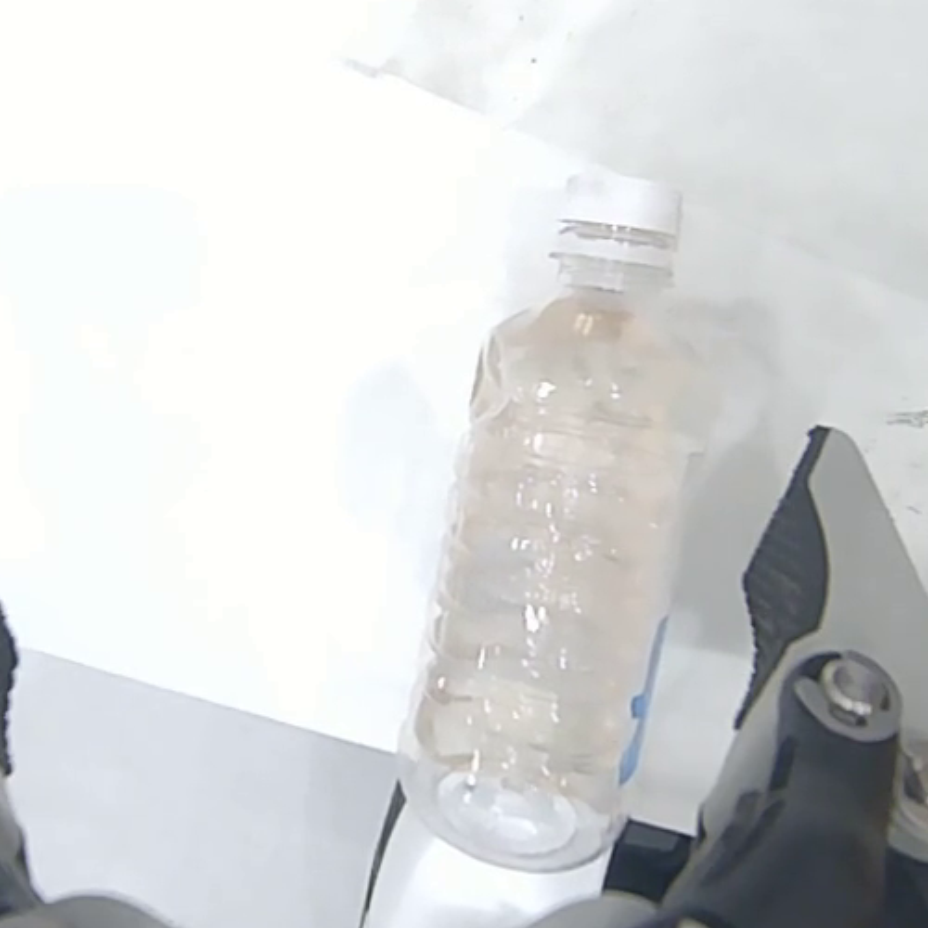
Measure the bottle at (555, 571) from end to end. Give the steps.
True size ≈ 18.0 cm
Edges: (497, 864), (634, 180)
Size in the image = √((634 − 497)² + (864 − 180)²) = 698 px
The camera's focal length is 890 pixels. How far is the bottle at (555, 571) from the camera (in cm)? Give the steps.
Depth = focal length × true size / size in the image = 890 × 18.0 / 698 = 23.0 cm
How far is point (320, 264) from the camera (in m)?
0.275
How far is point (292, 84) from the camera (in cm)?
26.7
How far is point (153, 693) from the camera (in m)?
1.007
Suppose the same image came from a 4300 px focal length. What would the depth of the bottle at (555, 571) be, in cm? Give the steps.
Depth = focal length × true size / size in the image = 4300 × 18.0 / 698 = 110.9 cm
